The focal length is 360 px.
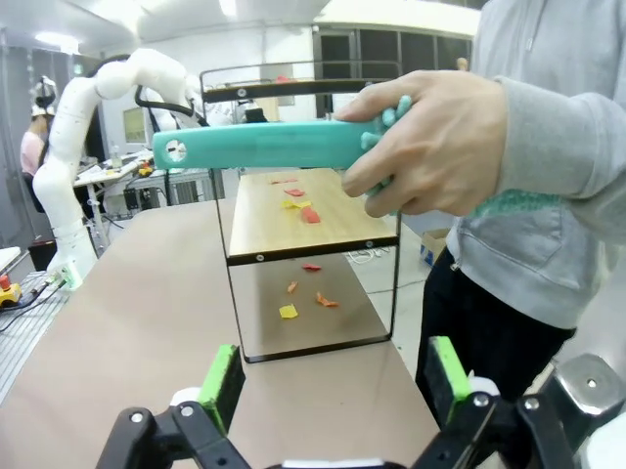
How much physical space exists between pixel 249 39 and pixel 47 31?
2537mm

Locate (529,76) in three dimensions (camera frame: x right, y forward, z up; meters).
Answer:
(0.264, 0.324, 0.196)

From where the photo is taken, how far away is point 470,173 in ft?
0.633

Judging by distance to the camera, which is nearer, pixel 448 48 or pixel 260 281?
pixel 260 281

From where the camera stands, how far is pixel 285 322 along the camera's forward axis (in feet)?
1.722

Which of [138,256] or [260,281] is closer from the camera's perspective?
[260,281]

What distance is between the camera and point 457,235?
0.563 metres

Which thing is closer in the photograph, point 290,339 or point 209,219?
point 290,339

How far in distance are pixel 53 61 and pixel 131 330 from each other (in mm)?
4252

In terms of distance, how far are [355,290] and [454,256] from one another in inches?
7.29

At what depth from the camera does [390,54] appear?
162.66 inches

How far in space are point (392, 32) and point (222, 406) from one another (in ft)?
16.270

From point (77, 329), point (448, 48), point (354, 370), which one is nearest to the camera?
point (354, 370)

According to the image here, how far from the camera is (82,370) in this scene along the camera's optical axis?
452mm

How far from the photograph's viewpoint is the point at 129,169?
222.9cm

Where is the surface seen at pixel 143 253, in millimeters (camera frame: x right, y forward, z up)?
(-409, 853, -24)

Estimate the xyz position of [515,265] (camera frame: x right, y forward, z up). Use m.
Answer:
(0.286, 0.421, -0.028)

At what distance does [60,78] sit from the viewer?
3.187 meters

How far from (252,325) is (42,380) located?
364mm

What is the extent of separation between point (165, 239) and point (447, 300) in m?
0.717

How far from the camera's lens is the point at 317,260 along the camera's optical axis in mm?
698

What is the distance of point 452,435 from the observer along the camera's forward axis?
76mm

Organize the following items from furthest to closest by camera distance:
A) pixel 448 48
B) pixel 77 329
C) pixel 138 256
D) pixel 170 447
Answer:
pixel 448 48 > pixel 138 256 > pixel 77 329 > pixel 170 447
